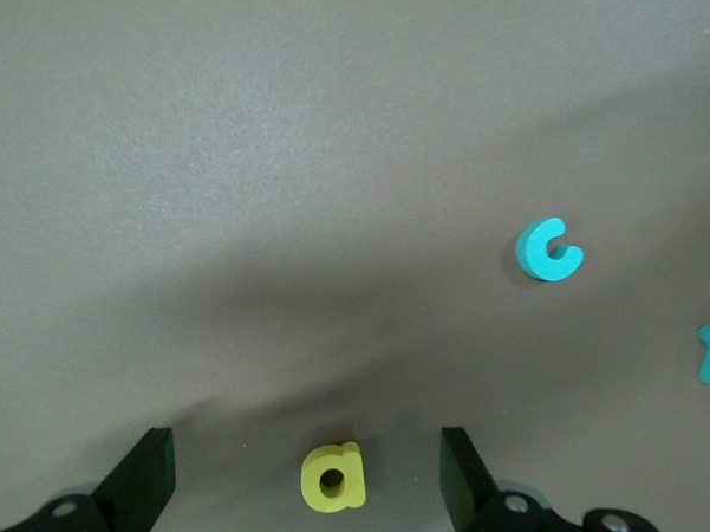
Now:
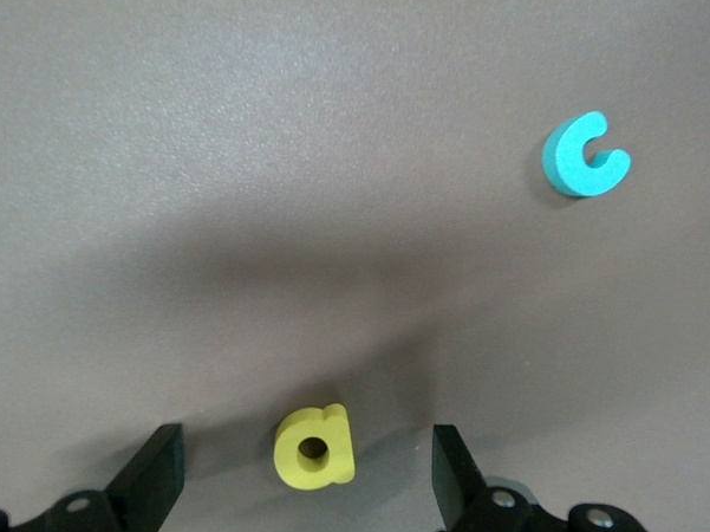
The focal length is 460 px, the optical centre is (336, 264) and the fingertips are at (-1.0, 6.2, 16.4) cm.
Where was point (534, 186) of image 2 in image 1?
[509, 271]
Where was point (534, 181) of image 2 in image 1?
[509, 267]
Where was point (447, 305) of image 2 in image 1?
[437, 348]
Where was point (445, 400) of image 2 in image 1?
[440, 423]
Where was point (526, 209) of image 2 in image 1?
[503, 289]
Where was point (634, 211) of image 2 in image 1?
[588, 291]
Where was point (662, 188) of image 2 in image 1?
[608, 275]
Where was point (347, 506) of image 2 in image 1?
[358, 527]
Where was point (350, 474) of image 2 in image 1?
[361, 500]
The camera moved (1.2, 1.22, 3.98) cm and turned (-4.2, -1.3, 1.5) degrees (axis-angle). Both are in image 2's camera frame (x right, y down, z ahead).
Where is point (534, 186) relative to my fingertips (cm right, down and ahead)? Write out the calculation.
In image 1: (509, 271)
Lens distortion: small
Without the rotation = (509, 271) rotated by (4.2, 1.3, -1.5) degrees = (521, 232)
Shift in y = 232 - 186 = 46 px
Pixels from centre = 232 - 264 = -32 px
Depth = (focal length · move down - pixels from centre · move ahead) / shift = (460 · 1.22 - (-32) · 3.98) / 46 = (561.2 - (-127.36)) / 46 = 688.56 / 46 = 15.0 cm
Right of the camera = (x - centre x) · depth / focal length = (534 - 336) · 15.0 / 460 = 6.5 cm
Down from the camera = (y - centre y) · depth / focal length = (186 - 264) · 15.0 / 460 = -2.5 cm
From the fingertips = (right, down, depth) - fingertips = (6.5, -2.5, 15.0) - (-1.0, 6.2, 16.4) = (7.5, -8.7, -1.4) cm
Is that point where the fingertips would close? no
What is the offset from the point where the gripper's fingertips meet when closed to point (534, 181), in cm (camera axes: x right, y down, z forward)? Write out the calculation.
In image 1: (509, 267)
Lens distortion: small
Without the rotation = (509, 267) rotated by (4.2, 1.3, -1.5) degrees = (521, 228)
Shift in y = 228 - 181 = 47 px
Pixels from centre = 228 - 264 = -36 px
Depth = (focal length · move down - pixels from centre · move ahead) / shift = (460 · 1.22 - (-36) · 3.98) / 47 = (561.2 - (-143.28)) / 47 = 704.48 / 47 = 15.0 cm
Right of the camera = (x - centre x) · depth / focal length = (534 - 336) · 15.0 / 460 = 6.5 cm
Down from the camera = (y - centre y) · depth / focal length = (181 - 264) · 15.0 / 460 = -2.7 cm
From the fingertips = (right, down, depth) - fingertips = (6.5, -2.7, 15.0) - (-1.0, 6.2, 16.4) = (7.5, -8.9, -1.4) cm
Is that point where the fingertips would close? no
